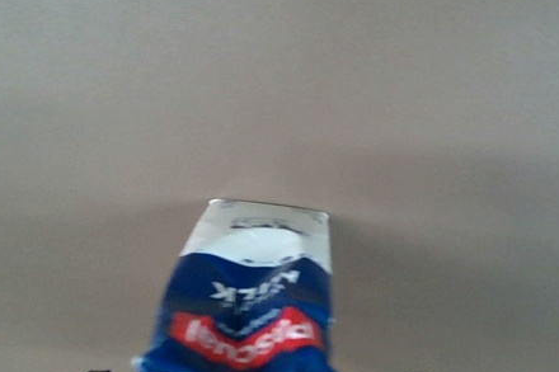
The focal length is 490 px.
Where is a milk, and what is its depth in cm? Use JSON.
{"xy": [248, 339], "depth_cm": 15.7}
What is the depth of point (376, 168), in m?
0.30
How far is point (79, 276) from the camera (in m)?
0.32
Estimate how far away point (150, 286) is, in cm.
32.6
